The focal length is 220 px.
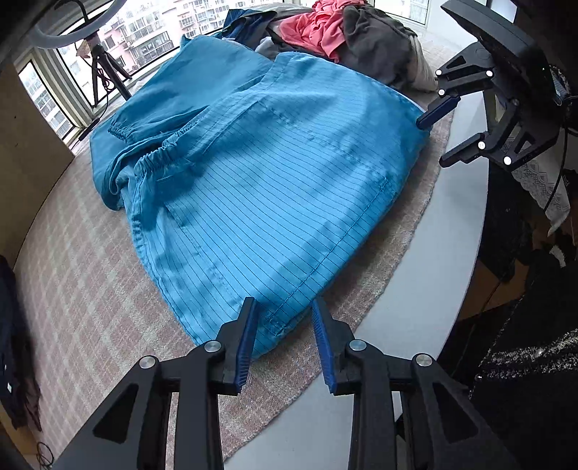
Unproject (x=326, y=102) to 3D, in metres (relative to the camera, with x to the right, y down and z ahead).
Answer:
(0.042, -0.137, 0.183)

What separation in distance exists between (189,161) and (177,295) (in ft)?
0.404

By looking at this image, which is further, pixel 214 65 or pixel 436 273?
pixel 214 65

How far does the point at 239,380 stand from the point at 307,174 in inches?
5.77

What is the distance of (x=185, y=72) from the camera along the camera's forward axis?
0.809 ft

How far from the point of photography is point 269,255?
144 mm

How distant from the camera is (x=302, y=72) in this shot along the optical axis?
0.200 metres

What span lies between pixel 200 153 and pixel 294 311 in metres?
0.160

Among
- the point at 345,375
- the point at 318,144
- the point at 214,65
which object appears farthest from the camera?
the point at 214,65

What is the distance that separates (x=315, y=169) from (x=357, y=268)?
0.081 m

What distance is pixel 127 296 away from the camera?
6.09 inches

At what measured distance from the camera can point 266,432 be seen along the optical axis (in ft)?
0.366

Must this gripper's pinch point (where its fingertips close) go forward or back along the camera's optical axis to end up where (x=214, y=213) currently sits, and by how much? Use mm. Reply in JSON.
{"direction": "forward", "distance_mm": 38}

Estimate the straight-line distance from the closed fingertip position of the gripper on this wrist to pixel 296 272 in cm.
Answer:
2.0

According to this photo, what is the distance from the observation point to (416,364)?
0.204 ft

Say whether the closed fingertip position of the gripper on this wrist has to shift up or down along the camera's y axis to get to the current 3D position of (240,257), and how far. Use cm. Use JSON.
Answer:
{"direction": "up", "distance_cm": 2.6}

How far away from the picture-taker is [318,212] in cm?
15.2

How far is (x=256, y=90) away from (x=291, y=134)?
0.262ft

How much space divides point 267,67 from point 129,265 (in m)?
0.281

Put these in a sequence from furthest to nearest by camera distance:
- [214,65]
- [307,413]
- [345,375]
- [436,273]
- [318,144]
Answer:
[214,65]
[318,144]
[436,273]
[307,413]
[345,375]

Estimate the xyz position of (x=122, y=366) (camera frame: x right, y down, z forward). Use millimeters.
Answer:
(-137, 104, 132)

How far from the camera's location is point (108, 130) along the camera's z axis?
215mm

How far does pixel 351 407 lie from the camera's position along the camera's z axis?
0.115 metres

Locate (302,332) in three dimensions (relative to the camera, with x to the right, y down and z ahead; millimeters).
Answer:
(13, 58, 138)

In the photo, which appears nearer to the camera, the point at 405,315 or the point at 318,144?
the point at 405,315

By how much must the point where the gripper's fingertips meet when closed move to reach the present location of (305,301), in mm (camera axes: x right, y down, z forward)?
(13, 0, 0)

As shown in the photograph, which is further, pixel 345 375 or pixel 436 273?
pixel 436 273
